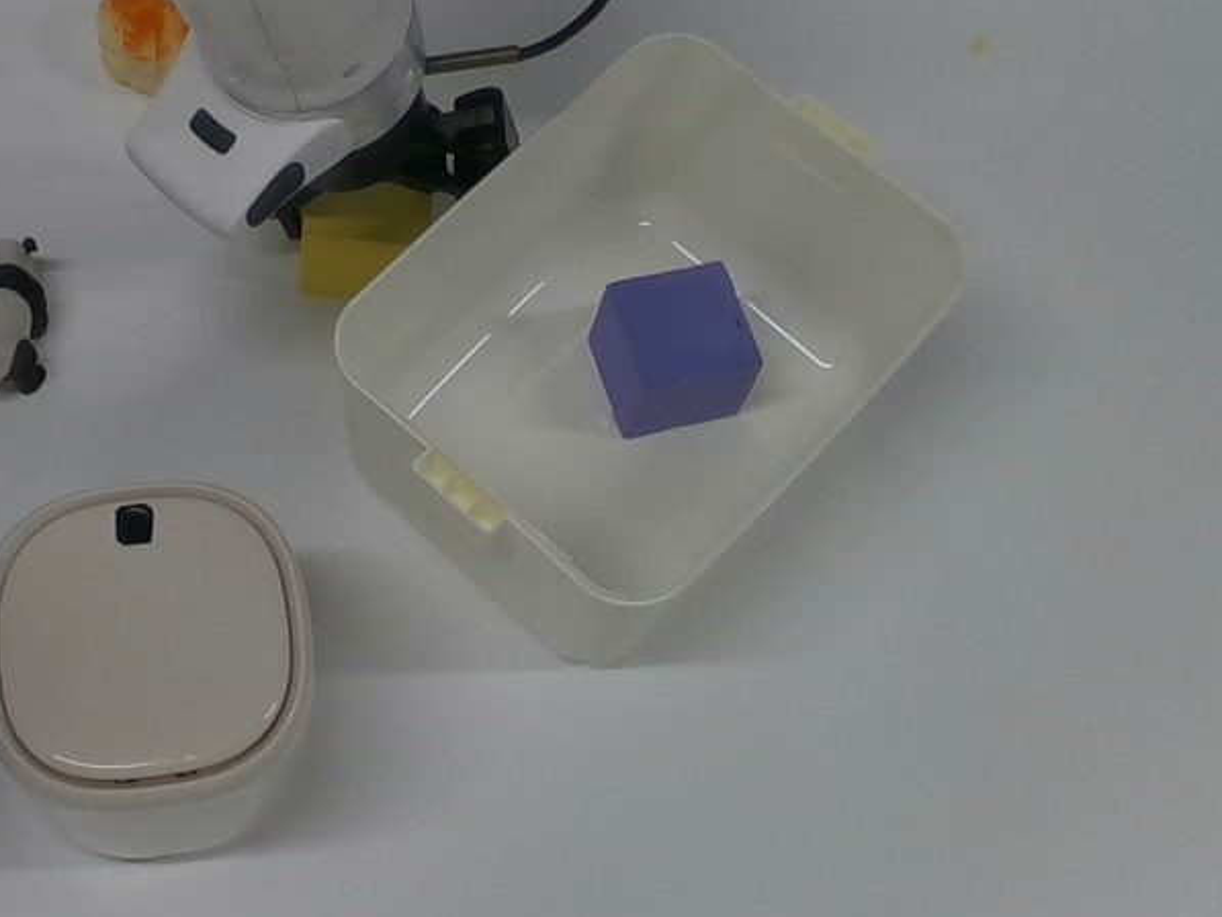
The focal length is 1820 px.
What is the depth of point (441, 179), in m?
0.861
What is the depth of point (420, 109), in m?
0.804
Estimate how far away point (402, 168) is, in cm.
84.3
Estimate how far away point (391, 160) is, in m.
0.797
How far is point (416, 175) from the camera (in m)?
0.849
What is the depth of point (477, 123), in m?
0.827
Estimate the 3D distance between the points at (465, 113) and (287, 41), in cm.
19.0
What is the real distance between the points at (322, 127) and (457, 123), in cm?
12.6
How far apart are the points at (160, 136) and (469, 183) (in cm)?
19.2
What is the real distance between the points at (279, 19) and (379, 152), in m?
0.148
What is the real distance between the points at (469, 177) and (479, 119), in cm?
5.4
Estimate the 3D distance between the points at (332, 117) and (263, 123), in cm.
2.8
